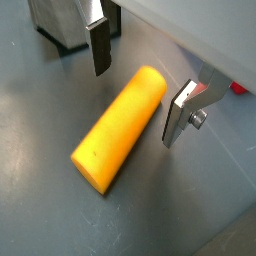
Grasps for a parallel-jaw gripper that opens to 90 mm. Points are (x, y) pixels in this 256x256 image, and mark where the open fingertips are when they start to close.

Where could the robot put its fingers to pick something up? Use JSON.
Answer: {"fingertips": [[103, 108], [150, 146]]}

